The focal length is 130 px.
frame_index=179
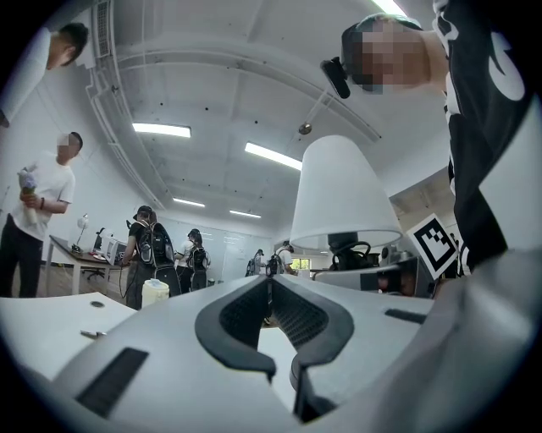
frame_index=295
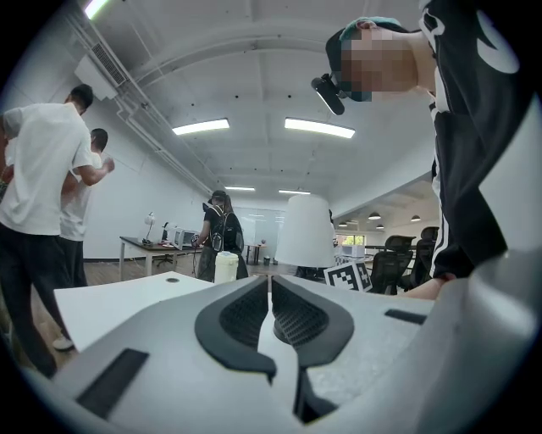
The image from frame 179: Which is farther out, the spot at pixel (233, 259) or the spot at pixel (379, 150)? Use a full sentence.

Of the spot at pixel (233, 259) and the spot at pixel (379, 150), the one farther from the camera is the spot at pixel (233, 259).

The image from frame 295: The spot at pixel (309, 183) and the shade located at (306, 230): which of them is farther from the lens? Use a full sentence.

Comparing the shade located at (306, 230) and the spot at pixel (309, 183), the more distant object is the spot at pixel (309, 183).

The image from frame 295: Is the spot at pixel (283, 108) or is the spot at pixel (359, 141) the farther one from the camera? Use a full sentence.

When the spot at pixel (283, 108) and the spot at pixel (359, 141) are compared by camera distance, the farther is the spot at pixel (359, 141).

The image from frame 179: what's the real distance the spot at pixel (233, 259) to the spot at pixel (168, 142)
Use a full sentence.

A straight line from the spot at pixel (233, 259) to the spot at pixel (168, 142) would be 4.47 metres long.

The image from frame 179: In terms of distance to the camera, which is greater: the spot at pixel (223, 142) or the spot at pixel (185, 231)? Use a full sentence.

Seen from the camera, of the spot at pixel (223, 142) and the spot at pixel (185, 231) the further one is the spot at pixel (185, 231).

